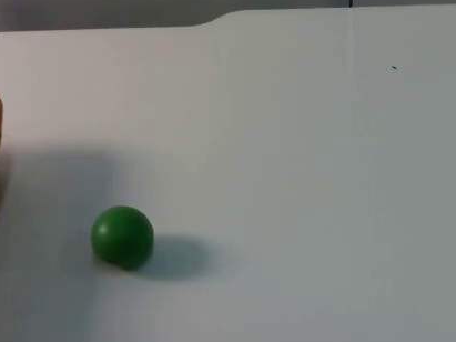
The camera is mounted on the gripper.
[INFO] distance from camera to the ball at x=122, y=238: 46.2 cm
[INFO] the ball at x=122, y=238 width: 4.1 cm
